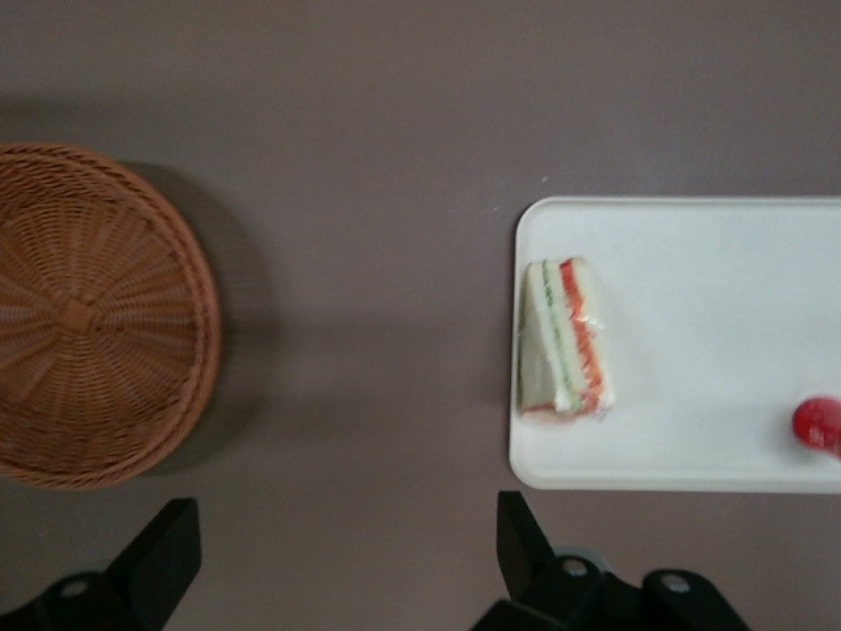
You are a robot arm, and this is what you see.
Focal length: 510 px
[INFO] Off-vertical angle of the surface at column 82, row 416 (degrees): 77 degrees
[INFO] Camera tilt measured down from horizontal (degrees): 83 degrees
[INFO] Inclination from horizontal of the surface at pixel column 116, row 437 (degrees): 38 degrees
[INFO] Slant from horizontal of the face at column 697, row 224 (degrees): 0 degrees
